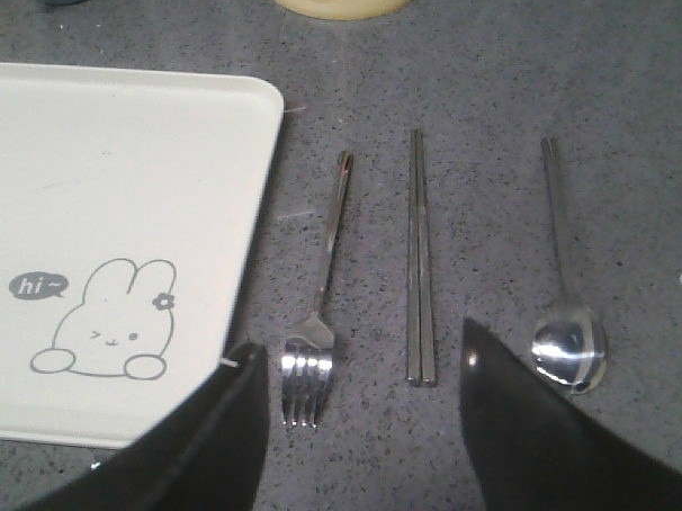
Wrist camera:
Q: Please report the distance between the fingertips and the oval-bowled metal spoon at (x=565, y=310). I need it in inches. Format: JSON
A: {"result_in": 8.3}
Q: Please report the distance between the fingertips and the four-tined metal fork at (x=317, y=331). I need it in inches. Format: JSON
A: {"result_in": 6.7}
